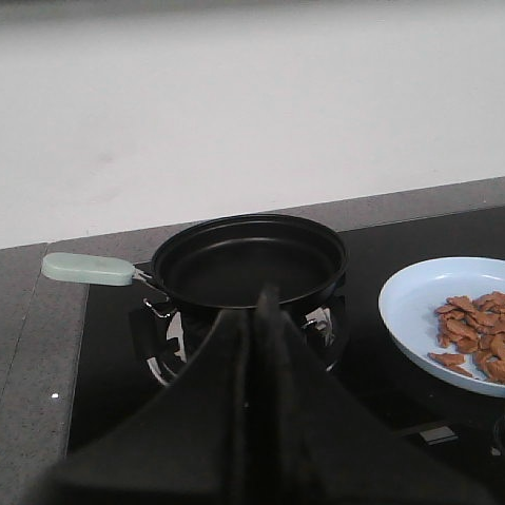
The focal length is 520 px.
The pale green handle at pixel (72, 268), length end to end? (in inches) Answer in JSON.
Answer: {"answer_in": 2.5}
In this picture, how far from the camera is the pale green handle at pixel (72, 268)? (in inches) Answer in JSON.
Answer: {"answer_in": 14.6}
